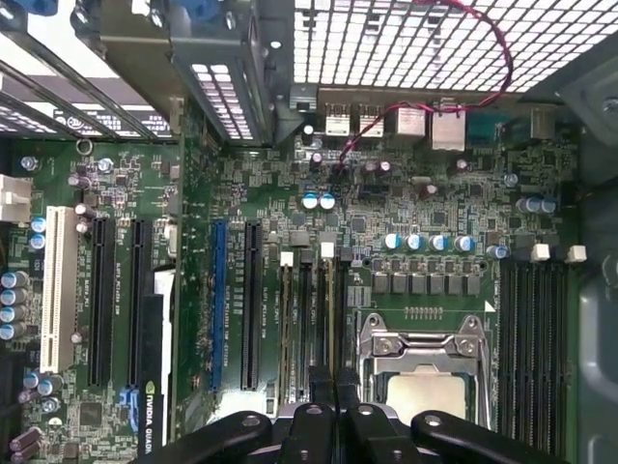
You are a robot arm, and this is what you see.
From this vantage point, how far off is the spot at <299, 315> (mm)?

That's 210mm.

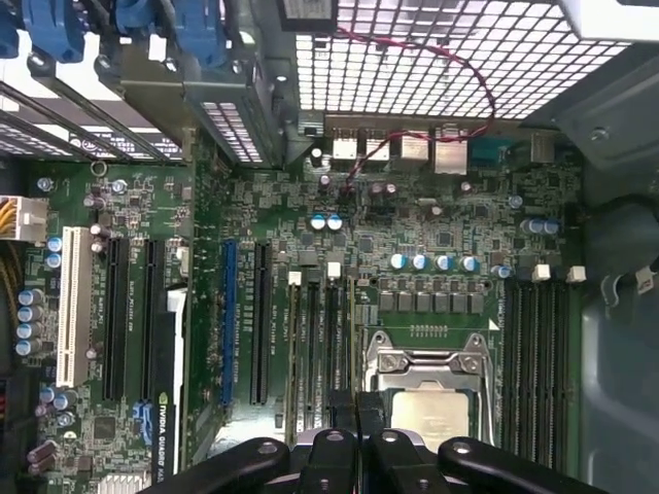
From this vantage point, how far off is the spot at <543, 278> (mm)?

That's 222mm.

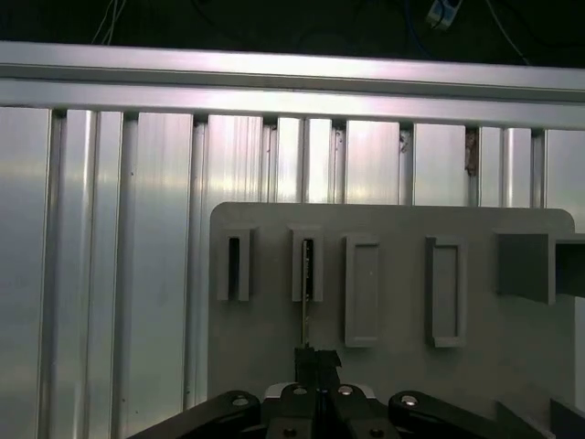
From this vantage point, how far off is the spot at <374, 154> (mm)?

That's 210mm.

